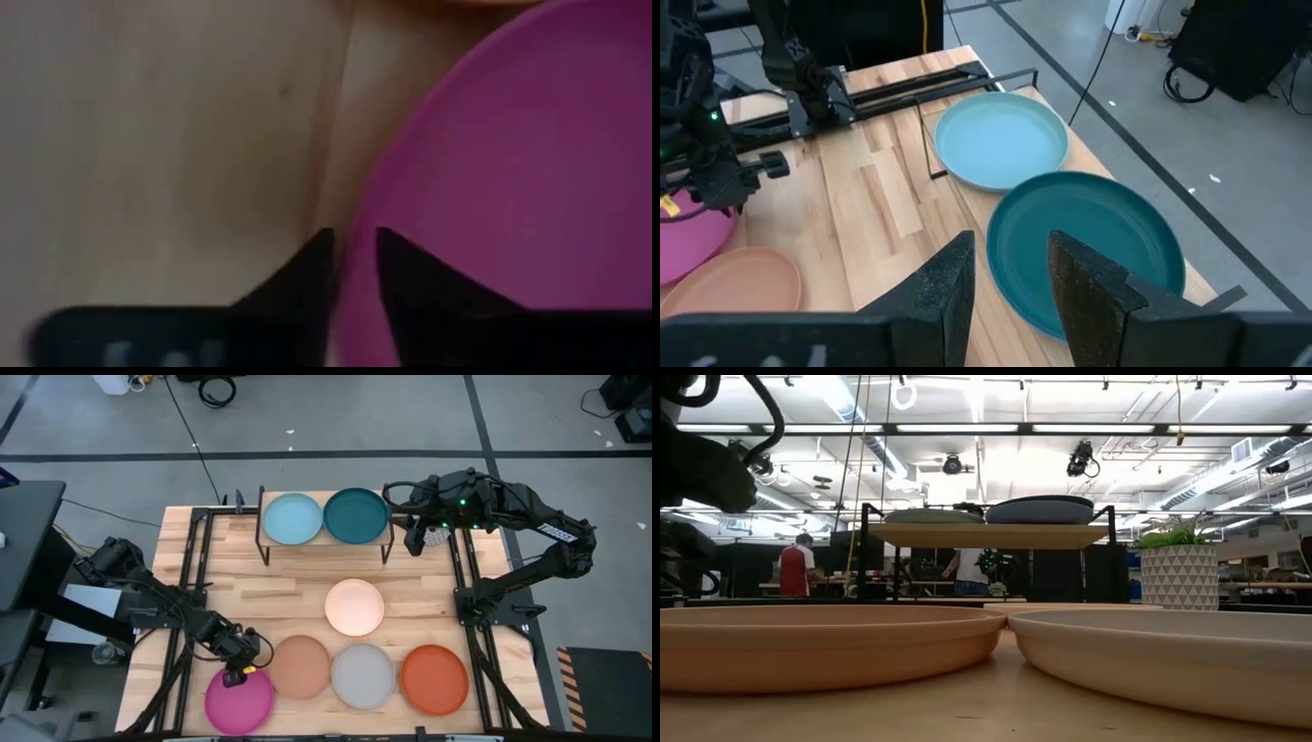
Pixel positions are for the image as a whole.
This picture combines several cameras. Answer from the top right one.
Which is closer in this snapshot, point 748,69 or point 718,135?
point 718,135

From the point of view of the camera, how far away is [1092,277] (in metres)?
0.073

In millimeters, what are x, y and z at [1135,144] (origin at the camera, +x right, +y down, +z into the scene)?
(842, -224, 1849)

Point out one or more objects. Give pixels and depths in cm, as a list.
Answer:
- teal plate (1108,224): 37.0 cm

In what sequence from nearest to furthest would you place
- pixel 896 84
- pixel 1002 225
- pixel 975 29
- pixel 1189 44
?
1. pixel 1002 225
2. pixel 896 84
3. pixel 1189 44
4. pixel 975 29

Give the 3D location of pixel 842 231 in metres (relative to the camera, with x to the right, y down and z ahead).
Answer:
(-0.238, 0.080, 0.553)

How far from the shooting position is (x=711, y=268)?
0.501 metres

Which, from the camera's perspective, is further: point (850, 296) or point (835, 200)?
point (835, 200)

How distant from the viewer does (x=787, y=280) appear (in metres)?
0.498

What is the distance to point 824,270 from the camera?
0.511m

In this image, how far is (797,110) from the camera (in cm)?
69.6

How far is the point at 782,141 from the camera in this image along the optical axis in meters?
0.675

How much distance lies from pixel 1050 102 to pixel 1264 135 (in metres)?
1.256

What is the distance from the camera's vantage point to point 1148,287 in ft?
0.219

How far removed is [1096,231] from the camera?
366 millimetres

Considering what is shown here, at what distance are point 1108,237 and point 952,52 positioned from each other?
2.313 feet

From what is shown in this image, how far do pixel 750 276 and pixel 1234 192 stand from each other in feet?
6.518

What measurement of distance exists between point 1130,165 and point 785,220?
1.626 metres
